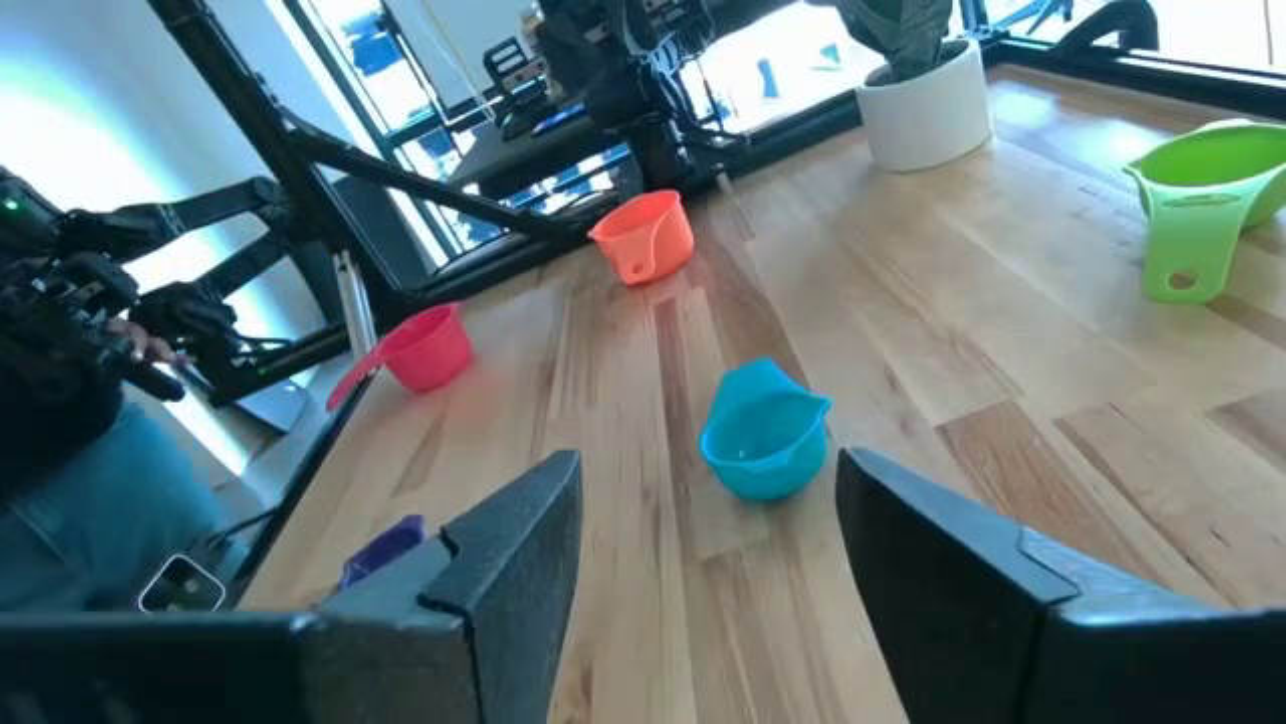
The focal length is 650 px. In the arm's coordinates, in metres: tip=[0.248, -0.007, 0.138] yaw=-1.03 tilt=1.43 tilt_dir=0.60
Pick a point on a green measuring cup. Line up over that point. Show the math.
Green measuring cup: at (1198, 190)
Spot straight below the gripper: below the picture
Gap right in the picture ~ 0.225 m
Gap up in the picture ~ 0.224 m
Picture right, in the arm's axes = (cos(yaw), sin(yaw)) = (cos(-1.03), sin(-1.03)) = (0.515, -0.857)
Picture up, in the arm's axes = (-sin(yaw), cos(yaw)) = (0.857, 0.515)
Move = gap right * picture right + gap up * picture up = 0.225 * (0.515, -0.857) + 0.224 * (0.857, 0.515) = (0.308, -0.077) m
New position = tip + move = (0.248, -0.007) + (0.308, -0.077) = (0.556, -0.084) m
Length of the move = sqrt(0.308**2 + (-0.077)**2) = 0.317 m
Lined up already (within 0.02 m)? 0.317 >= 0.02, so no
